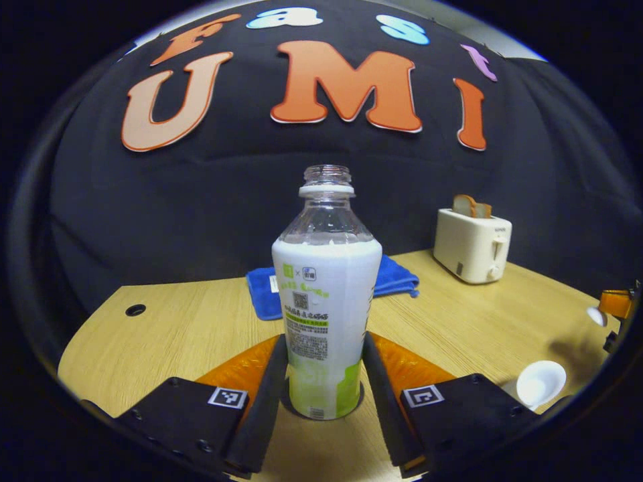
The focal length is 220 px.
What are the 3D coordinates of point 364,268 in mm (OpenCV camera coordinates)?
(20, 14, 96)

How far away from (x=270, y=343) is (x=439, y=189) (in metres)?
0.516

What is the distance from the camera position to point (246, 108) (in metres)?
0.329

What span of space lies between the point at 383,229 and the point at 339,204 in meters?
0.379

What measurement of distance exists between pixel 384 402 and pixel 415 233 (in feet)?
1.590

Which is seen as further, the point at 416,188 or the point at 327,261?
the point at 416,188

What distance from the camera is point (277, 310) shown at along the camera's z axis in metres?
0.297

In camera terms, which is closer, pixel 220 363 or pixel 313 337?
pixel 313 337

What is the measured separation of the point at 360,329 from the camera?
10.9cm

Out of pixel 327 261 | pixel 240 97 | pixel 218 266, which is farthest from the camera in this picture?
pixel 218 266

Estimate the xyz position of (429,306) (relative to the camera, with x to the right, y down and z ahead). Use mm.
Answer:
(167, 114, 289)

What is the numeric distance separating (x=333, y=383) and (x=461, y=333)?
0.664 ft

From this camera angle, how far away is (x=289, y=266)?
0.098m

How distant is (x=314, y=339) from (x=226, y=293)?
13.01 inches

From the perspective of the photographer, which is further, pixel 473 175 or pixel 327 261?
pixel 473 175

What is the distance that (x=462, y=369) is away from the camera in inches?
5.84

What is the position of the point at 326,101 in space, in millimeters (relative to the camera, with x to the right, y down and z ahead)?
(9, -325, 352)

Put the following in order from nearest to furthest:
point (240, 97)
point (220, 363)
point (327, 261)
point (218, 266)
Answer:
point (327, 261) → point (220, 363) → point (240, 97) → point (218, 266)

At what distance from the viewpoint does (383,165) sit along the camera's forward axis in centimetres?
40.6

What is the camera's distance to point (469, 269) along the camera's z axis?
333mm

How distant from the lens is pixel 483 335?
7.49 inches

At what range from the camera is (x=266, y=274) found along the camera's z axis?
41.6 centimetres

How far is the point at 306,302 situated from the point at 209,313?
0.947 feet
